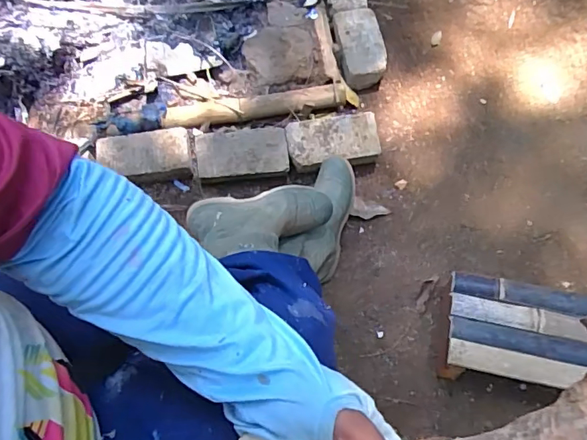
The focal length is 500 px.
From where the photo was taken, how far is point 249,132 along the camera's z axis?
119.6 cm

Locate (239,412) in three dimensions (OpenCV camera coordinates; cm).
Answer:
(-3.9, 13.8, 35.6)

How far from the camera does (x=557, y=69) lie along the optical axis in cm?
136.2

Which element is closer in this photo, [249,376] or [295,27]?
[249,376]

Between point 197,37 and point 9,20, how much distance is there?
0.644m

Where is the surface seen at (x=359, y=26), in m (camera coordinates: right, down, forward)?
(0.173, -0.511, 1.324)

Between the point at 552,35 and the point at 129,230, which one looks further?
the point at 552,35

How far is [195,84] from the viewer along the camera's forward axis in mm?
1249

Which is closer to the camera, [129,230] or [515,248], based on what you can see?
[129,230]

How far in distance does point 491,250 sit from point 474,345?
0.931ft

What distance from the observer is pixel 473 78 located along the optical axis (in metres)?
1.352

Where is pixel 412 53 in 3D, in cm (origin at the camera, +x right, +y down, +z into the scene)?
(33.3, -46.6, 140.6)

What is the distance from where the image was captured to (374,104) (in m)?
1.309

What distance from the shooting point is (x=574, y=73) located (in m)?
1.346

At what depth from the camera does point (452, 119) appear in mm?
1287

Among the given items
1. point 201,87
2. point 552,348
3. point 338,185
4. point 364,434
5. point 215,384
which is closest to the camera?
point 364,434

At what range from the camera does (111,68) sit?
4.222 ft

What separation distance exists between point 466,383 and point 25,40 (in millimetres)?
1430

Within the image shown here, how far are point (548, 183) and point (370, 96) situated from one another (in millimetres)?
484

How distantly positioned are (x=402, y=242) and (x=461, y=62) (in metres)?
0.569

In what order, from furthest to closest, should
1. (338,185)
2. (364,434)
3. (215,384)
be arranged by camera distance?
(338,185)
(215,384)
(364,434)

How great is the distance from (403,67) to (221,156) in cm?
59.0

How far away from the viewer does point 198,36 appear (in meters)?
1.226
